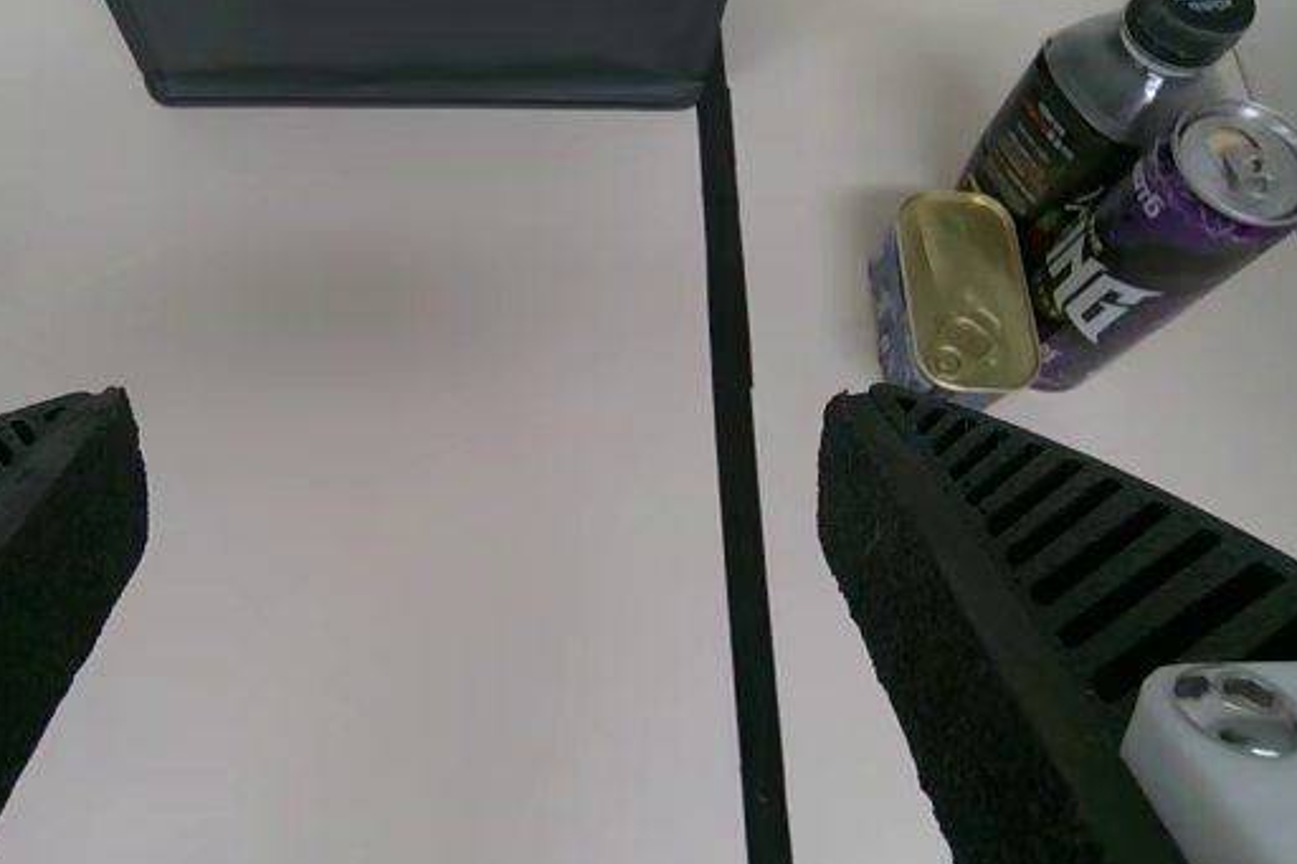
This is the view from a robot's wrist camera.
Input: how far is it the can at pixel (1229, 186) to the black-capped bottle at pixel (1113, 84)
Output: 2.6 in
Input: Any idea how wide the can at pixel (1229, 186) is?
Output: 2.1 in
